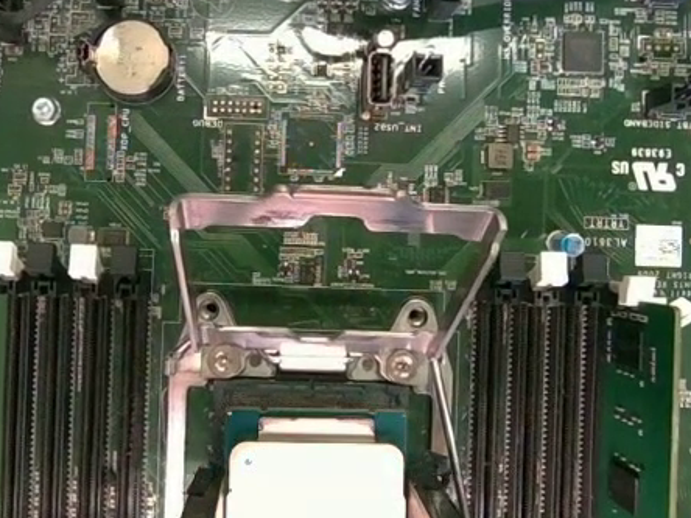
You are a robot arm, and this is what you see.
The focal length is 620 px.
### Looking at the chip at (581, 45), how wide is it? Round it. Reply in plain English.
About 1 cm across.

